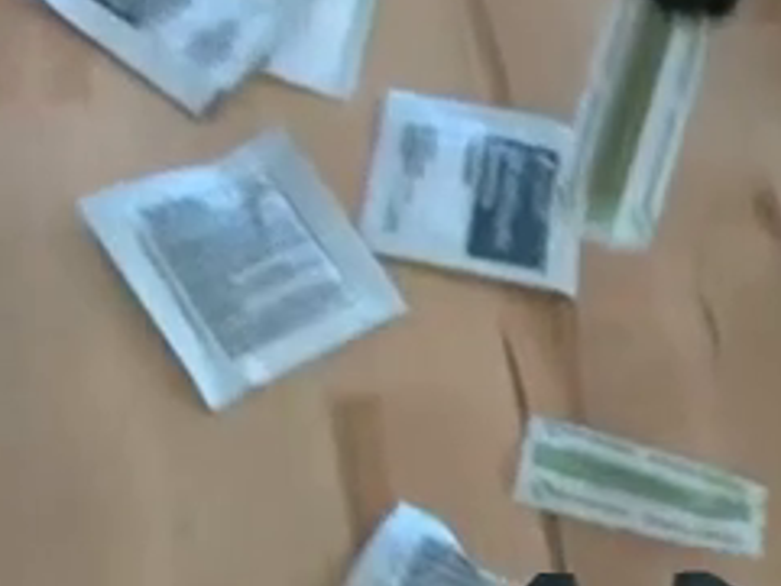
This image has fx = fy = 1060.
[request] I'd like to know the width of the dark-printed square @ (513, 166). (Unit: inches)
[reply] 0.8 inches
